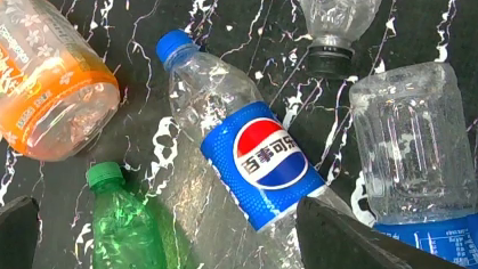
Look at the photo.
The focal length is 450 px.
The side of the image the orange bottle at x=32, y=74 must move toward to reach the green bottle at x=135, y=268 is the right.
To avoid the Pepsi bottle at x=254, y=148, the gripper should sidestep left.
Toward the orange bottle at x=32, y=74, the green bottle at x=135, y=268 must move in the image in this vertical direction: up.
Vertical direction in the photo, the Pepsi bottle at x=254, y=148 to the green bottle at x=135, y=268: down.
